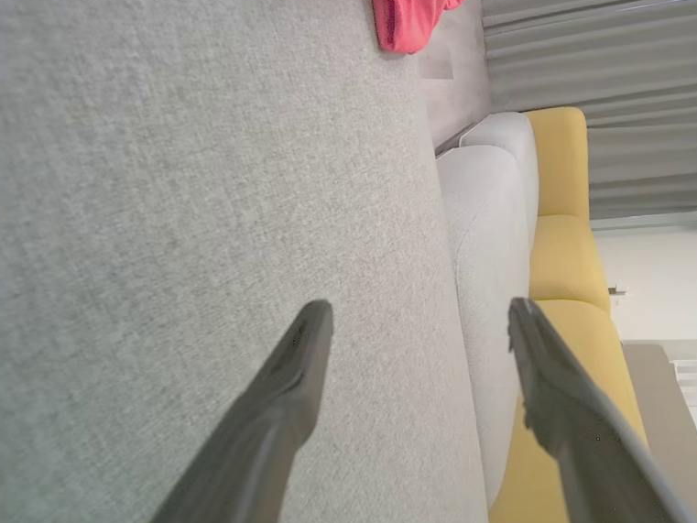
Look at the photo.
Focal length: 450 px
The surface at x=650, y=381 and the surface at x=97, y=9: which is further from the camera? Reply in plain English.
Probably the surface at x=650, y=381.
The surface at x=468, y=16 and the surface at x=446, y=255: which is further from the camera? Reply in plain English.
Probably the surface at x=468, y=16.
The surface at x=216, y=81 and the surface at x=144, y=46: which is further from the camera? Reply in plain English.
Probably the surface at x=216, y=81.
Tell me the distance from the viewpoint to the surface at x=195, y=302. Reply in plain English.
Approximately 139 mm.
